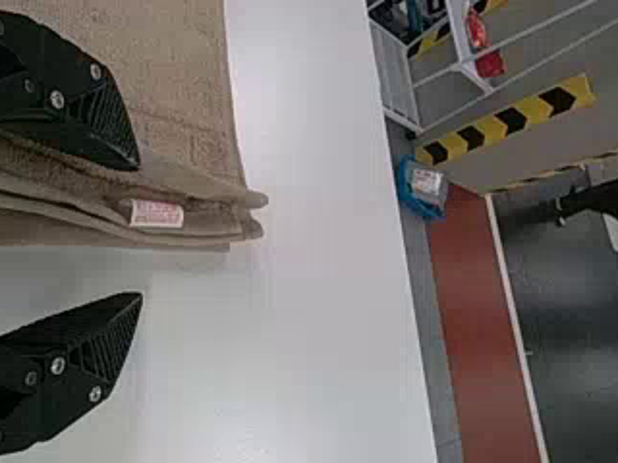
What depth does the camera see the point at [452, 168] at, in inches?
Its depth is about 91.0 in.
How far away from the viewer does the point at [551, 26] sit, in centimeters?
184.6 cm.
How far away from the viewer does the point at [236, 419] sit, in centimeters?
It's roughly 24.1 cm from the lens.
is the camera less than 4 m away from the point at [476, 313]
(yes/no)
Yes.
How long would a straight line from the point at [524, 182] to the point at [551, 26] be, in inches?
About 38.1 in.
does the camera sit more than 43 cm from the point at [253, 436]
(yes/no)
No.
